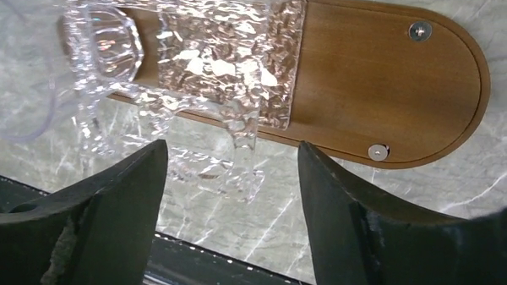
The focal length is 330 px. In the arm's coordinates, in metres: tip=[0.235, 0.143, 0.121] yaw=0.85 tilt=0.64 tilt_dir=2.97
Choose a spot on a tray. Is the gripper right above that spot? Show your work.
Tray: pixel (389, 83)
Going straight down, the gripper lands at: (234, 145)
Error right in the image: about 0.065 m
Error up in the image: about 0.014 m
Image right, in the arm's axes = (cos(yaw), sin(yaw)) = (cos(0.85), sin(0.85)) = (0.660, 0.751)
Image up, in the arm's axes = (-sin(yaw), cos(yaw)) = (-0.751, 0.660)
Move = error right * image right + error up * image up = 0.065 * (0.660, 0.751) + 0.014 * (-0.751, 0.660) = (0.032, 0.058) m
Goal = tip + move = (0.235, 0.143) + (0.032, 0.058) = (0.267, 0.201) m
Distance to move = sqrt(0.032^2 + 0.058^2) = 0.066 m
Lined up (within 0.02 m)? 0.066 >= 0.02, so no
